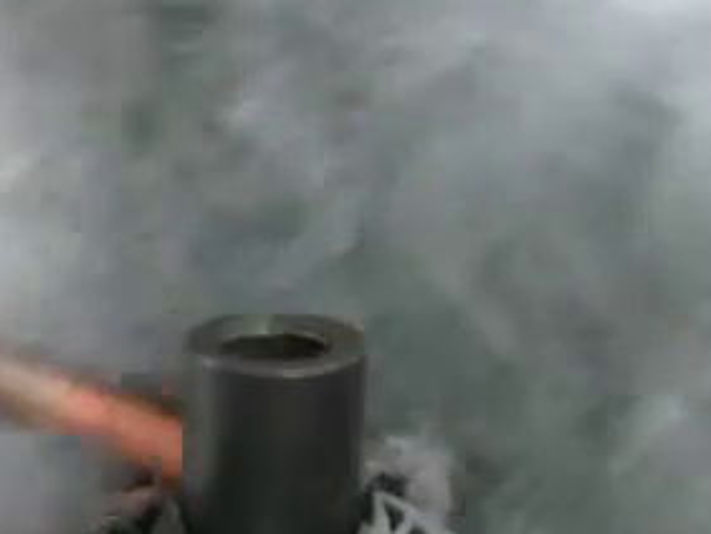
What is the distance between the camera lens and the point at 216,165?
0.168 metres

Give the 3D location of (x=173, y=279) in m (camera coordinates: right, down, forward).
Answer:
(-0.027, 0.002, 0.170)

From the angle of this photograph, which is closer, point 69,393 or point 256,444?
point 256,444

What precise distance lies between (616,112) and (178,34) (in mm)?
63

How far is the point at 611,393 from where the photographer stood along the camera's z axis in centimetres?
16.6

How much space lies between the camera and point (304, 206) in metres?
0.167

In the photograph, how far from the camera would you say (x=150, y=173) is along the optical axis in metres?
0.169

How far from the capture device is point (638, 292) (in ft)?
0.543

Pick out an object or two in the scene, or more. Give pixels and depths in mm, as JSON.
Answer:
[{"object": "black sleeve", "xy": [274, 471], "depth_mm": 113}]

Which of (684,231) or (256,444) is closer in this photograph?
(256,444)

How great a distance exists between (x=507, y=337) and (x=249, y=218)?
0.135 feet

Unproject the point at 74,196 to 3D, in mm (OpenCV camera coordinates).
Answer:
(-42, -11, 170)

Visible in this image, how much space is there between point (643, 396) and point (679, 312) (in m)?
0.013

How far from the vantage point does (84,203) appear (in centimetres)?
17.0

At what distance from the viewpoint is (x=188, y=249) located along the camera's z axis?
169 mm

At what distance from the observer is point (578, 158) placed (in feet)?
0.541

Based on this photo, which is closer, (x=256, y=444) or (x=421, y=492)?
(x=256, y=444)
